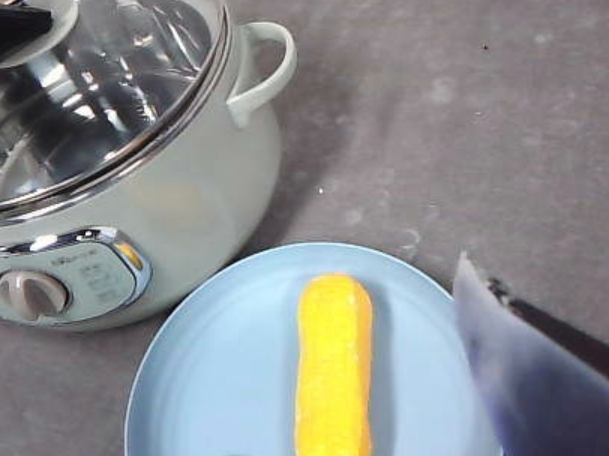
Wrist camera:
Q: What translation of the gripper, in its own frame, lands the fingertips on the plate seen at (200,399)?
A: Move 1.5 cm to the left, 20.3 cm down and 20.4 cm forward.
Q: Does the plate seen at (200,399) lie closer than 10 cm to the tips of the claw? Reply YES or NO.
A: NO
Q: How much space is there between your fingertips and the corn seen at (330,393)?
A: 23.4 cm, roughly.
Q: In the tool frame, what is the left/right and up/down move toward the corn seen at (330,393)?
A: The in-plane displacement from the gripper axis to the corn seen at (330,393) amounts to 5.3 cm to the right and 16.2 cm down.
